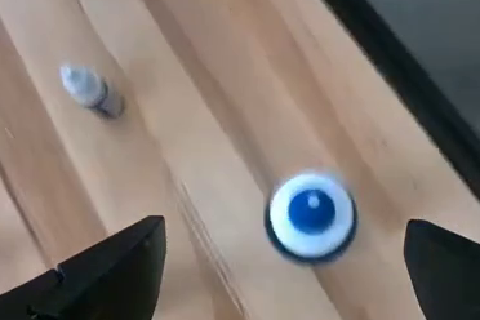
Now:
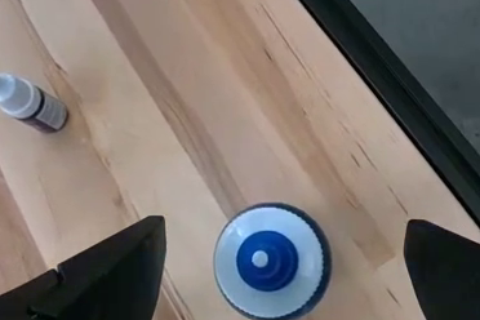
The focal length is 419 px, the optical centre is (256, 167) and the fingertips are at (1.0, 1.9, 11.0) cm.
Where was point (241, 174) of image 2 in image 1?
[274, 154]
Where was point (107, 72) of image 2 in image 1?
[158, 68]
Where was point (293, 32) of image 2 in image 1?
[320, 32]
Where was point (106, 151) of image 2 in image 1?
[157, 136]
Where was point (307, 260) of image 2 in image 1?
[338, 220]
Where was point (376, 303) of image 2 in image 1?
[392, 265]
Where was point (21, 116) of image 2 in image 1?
[89, 105]
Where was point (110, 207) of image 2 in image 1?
[162, 182]
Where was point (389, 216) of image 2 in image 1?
[403, 192]
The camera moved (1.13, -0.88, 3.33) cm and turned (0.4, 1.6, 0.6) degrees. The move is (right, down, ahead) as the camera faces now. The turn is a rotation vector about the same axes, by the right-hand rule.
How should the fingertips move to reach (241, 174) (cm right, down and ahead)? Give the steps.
Same point in image 1: (274, 154)
Lens distortion: small
With the camera's turn undone = (274, 154) rotated by (-0.4, -1.6, -0.6) degrees = (262, 157)
Parallax in x = 262 - 241 = 21 px
Pixels from centre = 262 - 256 = 6 px
Depth = (focal length × move right - pixels from centre × move ahead) / parallax = (419 × 1.13 - 6 × 3.33) / 21 = (473.47 - 19.98) / 21 = 453.49 / 21 = 21.6 cm
Right of the camera = (x - centre x) × depth / focal length = (241 - 256) × 21.6 / 419 = -0.8 cm
Down from the camera = (y - centre y) × depth / focal length = (174 - 167) × 21.6 / 419 = 0.4 cm
From the fingertips = (right, down, depth) - fingertips = (-0.8, 0.4, 21.6) - (1.0, 1.9, 11.0) = (-1.8, -1.5, 10.6) cm
Between the fingers? no
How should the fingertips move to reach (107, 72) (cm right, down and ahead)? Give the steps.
Same point in image 1: (158, 68)
Lens distortion: small
With the camera's turn undone = (158, 68) rotated by (-0.4, -1.6, -0.6) degrees = (145, 72)
Parallax in x = 145 - 107 = 38 px
Pixels from centre = 145 - 256 = -111 px
Depth = (focal length × move right - pixels from centre × move ahead) / parallax = (419 × 1.13 - (-111) × 3.33) / 38 = (473.47 - (-369.63)) / 38 = 843.1 / 38 = 22.2 cm
Right of the camera = (x - centre x) × depth / focal length = (107 - 256) × 22.2 / 419 = -7.9 cm
Down from the camera = (y - centre y) × depth / focal length = (72 - 167) × 22.2 / 419 = -5.0 cm
From the fingertips = (right, down, depth) - fingertips = (-7.9, -5.0, 22.2) - (1.0, 1.9, 11.0) = (-8.9, -6.9, 11.2) cm
Between the fingers? no
